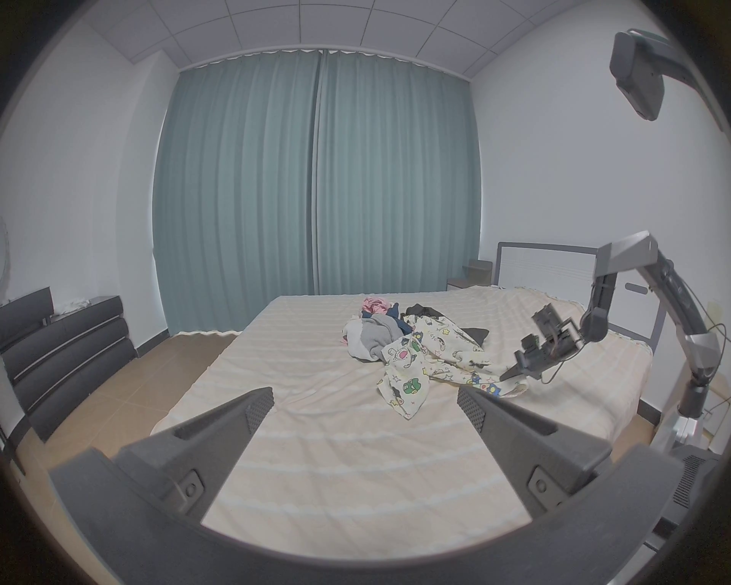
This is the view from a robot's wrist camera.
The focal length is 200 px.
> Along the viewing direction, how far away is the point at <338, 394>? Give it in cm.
46.1 centimeters.
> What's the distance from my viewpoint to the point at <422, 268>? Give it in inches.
74.5 inches.
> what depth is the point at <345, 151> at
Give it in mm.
1489 millimeters.
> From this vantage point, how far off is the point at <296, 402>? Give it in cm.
41.9 centimeters.
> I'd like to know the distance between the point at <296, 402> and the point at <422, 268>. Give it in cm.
171.6 centimeters.
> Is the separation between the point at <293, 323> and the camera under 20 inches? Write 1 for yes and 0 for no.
0
